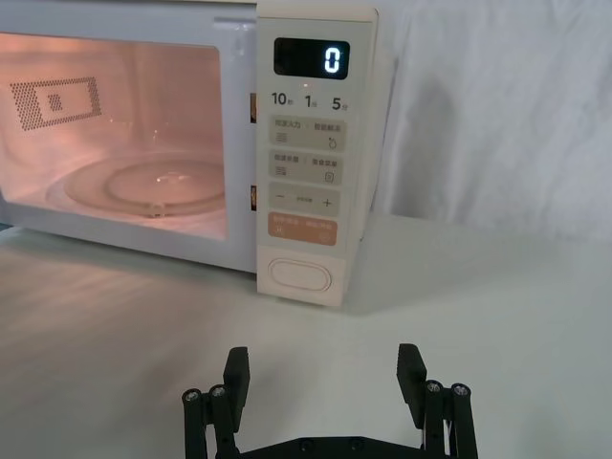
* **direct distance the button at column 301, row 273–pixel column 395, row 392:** 12.1 cm
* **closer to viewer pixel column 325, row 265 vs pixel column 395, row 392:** pixel column 395, row 392
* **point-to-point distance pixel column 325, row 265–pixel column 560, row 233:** 48.3 cm
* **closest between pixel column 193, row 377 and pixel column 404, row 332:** pixel column 193, row 377
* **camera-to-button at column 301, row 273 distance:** 33.4 cm
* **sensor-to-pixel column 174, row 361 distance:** 29.3 cm
